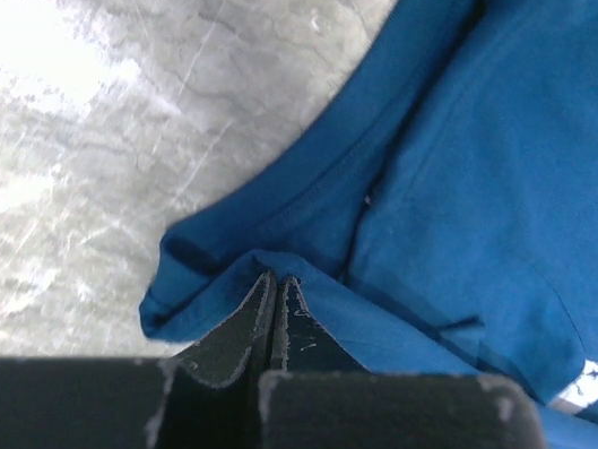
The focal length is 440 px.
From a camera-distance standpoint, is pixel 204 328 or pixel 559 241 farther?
pixel 559 241

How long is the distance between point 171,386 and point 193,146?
0.393ft

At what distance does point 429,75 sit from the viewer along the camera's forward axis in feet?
0.497

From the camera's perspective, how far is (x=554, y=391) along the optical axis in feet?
0.911

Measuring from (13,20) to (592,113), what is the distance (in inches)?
7.92

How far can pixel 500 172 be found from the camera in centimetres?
18.3

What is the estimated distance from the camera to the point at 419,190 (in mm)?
177

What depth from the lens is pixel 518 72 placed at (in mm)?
158

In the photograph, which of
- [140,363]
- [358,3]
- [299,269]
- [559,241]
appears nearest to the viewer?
[140,363]

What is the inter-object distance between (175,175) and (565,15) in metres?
0.139

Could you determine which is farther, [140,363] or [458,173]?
[458,173]

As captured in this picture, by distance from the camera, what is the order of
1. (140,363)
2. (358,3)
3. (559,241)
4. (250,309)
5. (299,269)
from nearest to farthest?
(140,363)
(250,309)
(358,3)
(299,269)
(559,241)

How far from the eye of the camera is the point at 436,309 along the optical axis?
0.743ft

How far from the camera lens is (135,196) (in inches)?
6.01

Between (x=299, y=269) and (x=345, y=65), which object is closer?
(x=345, y=65)

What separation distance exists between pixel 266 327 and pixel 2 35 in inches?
4.07

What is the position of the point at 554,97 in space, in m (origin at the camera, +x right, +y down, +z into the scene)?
(0.097, -0.048, 0.168)

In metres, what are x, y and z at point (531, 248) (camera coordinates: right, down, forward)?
(0.114, 0.012, 0.215)

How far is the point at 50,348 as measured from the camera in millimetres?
183

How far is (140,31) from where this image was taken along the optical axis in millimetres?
124

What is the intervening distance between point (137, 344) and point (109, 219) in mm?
67

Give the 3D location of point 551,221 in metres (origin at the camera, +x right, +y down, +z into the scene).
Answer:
(0.120, -0.002, 0.209)

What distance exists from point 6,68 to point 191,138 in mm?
54
